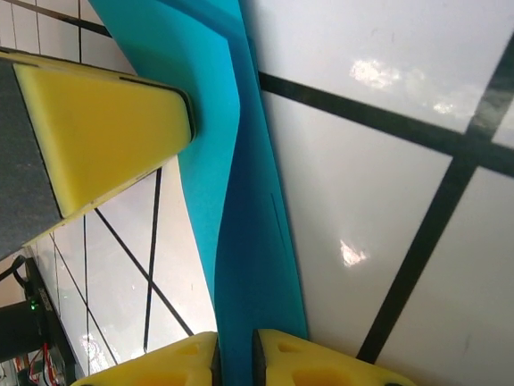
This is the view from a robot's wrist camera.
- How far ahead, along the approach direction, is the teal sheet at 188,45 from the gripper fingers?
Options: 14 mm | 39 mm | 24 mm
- 39 mm
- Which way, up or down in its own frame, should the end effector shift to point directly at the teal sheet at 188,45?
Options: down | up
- up
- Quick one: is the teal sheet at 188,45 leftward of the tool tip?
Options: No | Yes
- Yes
